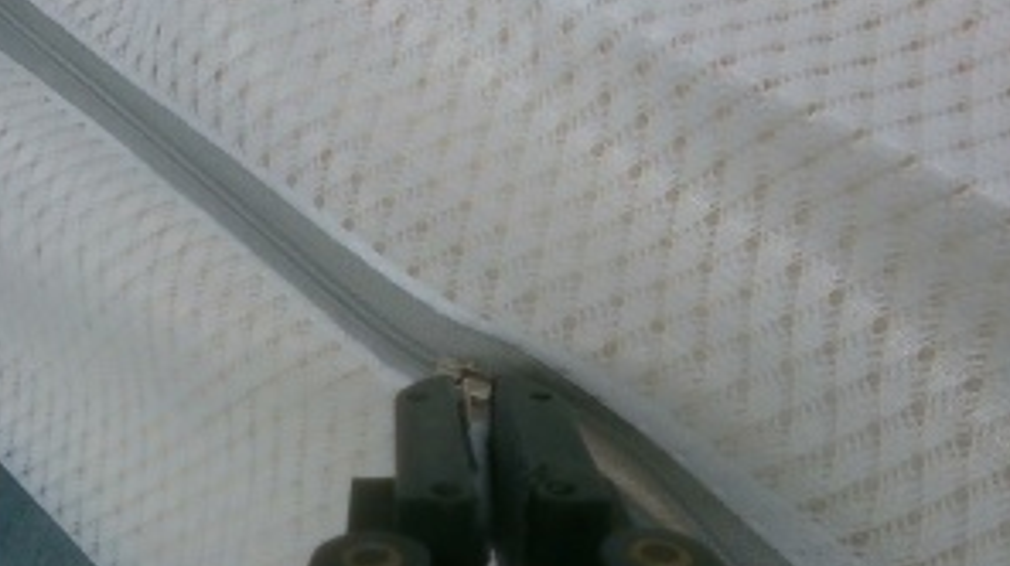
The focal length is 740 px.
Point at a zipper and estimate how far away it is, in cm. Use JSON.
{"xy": [417, 332], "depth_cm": 14.6}
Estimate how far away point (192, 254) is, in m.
0.17
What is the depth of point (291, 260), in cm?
16.2
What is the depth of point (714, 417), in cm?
12.8
